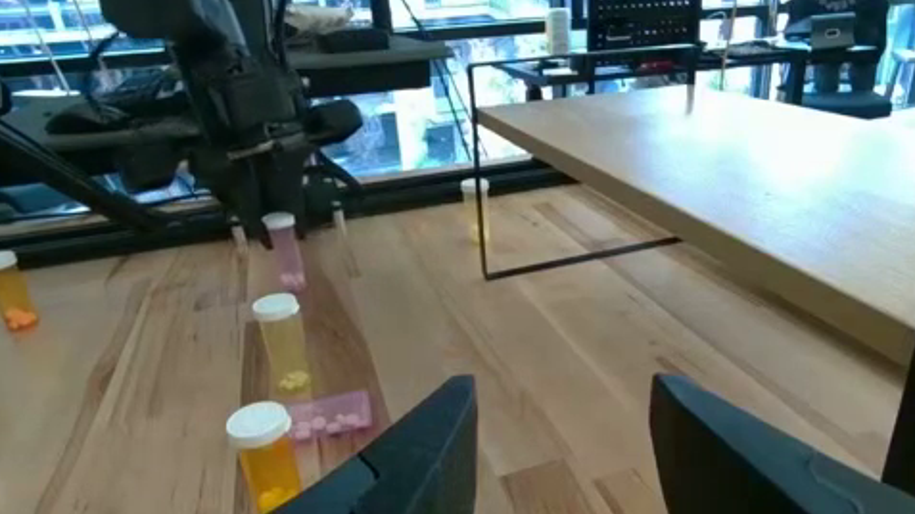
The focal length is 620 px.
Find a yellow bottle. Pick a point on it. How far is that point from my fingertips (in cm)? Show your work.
Where the fingertips would meet: at (574, 398), depth ≈ 10.9 cm
Yellow bottle: at (258, 426), depth ≈ 27.3 cm
Forward = object depth − fingertip depth = 27.3 − 10.9 = 16.4 cm
Right of the fingertips ≈ -12.4 cm
Down from the fingertips ≈ 4.1 cm
Straight-line distance = √(forward² + right² + down²) = √(16.4² + (-12.4)² + 4.1²) = 21.0 cm
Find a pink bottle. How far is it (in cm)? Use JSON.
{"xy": [279, 221], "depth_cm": 51.1}
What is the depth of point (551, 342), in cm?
44.5
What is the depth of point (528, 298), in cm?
50.9
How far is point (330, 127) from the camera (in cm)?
54.3
